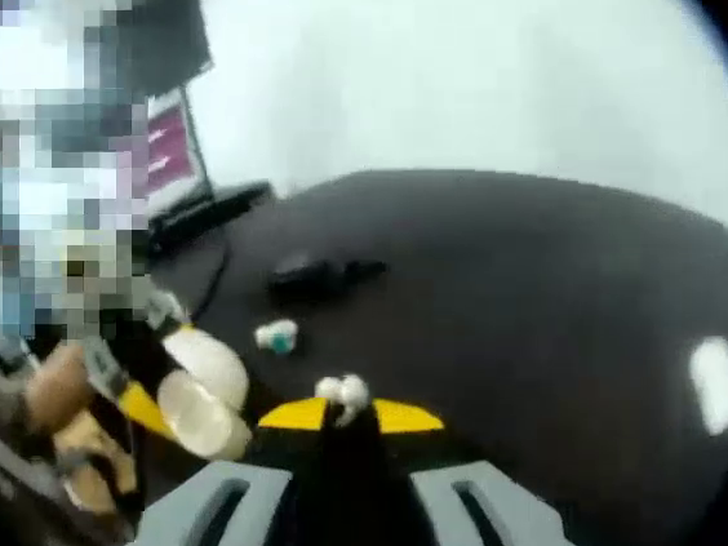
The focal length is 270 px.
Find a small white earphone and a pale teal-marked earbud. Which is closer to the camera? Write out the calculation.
Small white earphone: pixel (343, 393), depth ≈ 11.2 cm
Pale teal-marked earbud: pixel (276, 337), depth ≈ 16.8 cm
Depths: 11.2 < 16.8
Closer: small white earphone
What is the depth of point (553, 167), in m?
0.43
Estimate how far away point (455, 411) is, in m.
0.11
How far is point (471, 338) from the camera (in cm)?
14.6
